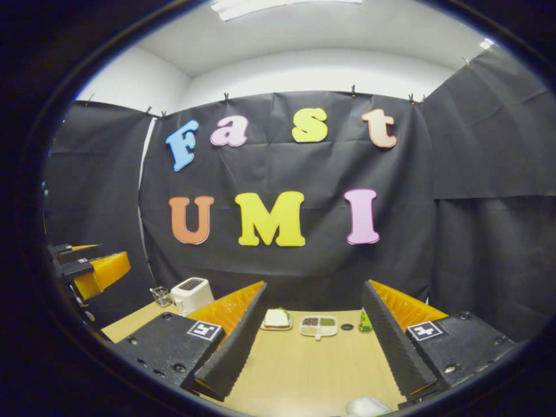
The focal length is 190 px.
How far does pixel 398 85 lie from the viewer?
864mm

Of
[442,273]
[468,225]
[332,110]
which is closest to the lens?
[468,225]

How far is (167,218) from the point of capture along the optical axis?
0.950 metres

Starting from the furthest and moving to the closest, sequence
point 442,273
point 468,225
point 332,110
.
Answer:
point 332,110 > point 442,273 > point 468,225

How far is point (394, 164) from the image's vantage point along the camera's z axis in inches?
31.73

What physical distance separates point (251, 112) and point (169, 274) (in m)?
1.226

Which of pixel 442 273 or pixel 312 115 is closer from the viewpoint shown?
pixel 442 273

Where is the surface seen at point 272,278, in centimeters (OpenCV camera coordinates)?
(-4.1, 41.5, 92.5)

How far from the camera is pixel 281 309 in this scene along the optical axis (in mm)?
755

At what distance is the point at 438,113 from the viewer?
602 millimetres

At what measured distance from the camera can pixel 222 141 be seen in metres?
1.044

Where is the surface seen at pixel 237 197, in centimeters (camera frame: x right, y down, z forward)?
(-22.5, -6.9, 100.3)

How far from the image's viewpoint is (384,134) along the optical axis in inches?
33.25

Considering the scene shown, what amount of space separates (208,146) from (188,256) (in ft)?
2.415

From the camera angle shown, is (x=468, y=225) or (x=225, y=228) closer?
(x=468, y=225)

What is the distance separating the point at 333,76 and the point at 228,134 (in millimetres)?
901

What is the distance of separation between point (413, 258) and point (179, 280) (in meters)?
1.311

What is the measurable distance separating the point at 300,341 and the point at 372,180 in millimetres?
909

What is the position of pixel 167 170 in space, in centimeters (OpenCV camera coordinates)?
(-68.4, -25.7, 97.3)

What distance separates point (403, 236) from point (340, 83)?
1230mm

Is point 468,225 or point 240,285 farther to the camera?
point 240,285

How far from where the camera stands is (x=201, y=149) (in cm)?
102.5

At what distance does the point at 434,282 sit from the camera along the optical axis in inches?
25.44
